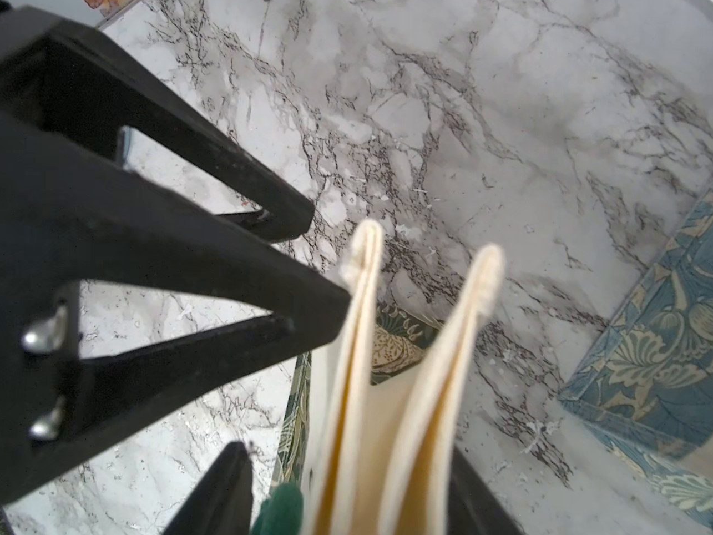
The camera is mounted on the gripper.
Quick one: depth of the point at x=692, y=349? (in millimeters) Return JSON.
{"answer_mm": 256}
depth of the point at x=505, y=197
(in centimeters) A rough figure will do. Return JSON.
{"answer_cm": 31}
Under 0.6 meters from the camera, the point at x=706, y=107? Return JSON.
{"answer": true}
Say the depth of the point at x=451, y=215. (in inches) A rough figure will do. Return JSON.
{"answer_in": 12}
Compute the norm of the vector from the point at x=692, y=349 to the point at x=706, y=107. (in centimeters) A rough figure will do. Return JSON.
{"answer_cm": 19}
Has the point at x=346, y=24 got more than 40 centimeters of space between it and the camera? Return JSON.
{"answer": false}
